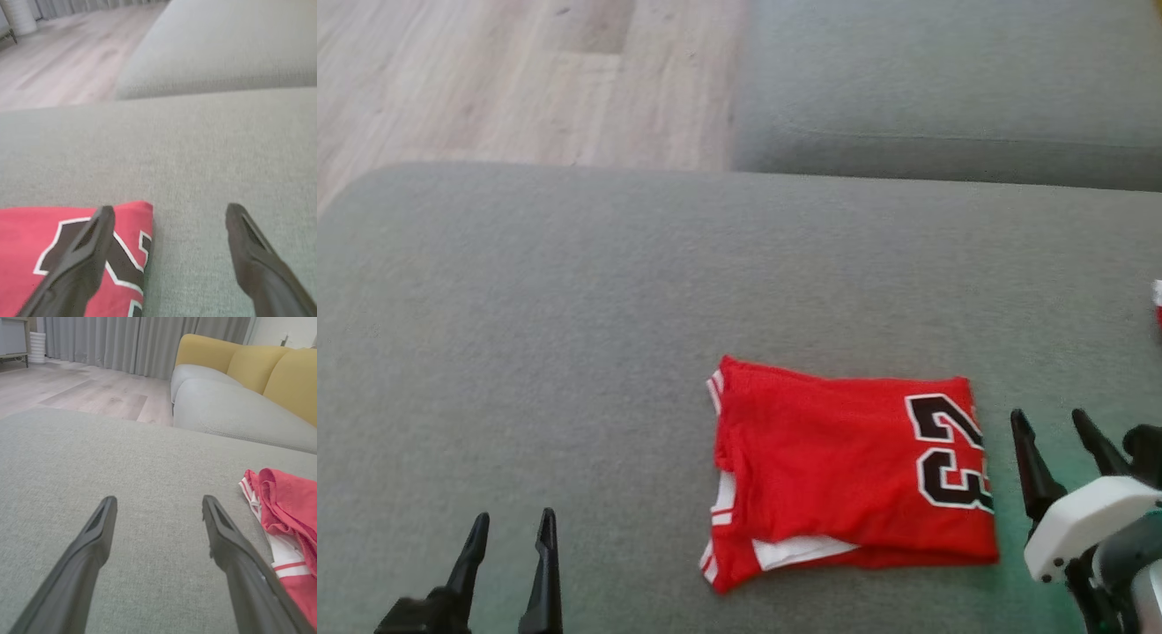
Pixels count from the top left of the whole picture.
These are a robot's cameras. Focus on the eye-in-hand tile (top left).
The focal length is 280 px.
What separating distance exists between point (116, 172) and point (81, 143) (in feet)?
0.26

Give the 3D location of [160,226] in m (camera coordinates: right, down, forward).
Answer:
(0.001, 0.051, 0.203)

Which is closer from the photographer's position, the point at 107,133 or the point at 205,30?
the point at 107,133

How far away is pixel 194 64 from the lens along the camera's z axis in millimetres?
564

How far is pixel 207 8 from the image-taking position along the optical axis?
0.86 metres

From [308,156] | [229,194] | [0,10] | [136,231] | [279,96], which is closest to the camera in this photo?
[136,231]

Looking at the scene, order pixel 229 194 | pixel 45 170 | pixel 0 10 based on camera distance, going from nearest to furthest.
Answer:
pixel 229 194, pixel 45 170, pixel 0 10

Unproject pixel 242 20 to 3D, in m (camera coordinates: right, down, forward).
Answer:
(0.201, -0.330, 0.691)

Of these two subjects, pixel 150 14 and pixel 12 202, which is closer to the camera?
pixel 12 202

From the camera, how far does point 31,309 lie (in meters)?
0.06

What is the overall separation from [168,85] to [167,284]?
0.45 metres

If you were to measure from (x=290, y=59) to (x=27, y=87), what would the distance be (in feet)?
5.39

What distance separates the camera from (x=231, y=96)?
37.7 cm

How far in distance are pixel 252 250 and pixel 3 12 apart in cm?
332.4

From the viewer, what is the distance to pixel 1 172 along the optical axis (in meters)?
0.30

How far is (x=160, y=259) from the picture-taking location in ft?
0.60

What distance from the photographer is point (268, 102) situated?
13.36 inches

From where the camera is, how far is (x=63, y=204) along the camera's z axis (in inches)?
9.44

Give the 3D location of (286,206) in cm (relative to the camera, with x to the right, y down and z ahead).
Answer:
(9.5, 3.6, 20.0)

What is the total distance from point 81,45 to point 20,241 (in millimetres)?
2438

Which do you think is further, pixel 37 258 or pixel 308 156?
pixel 308 156

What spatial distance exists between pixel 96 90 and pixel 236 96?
1.25m

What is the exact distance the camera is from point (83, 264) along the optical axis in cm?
7.7
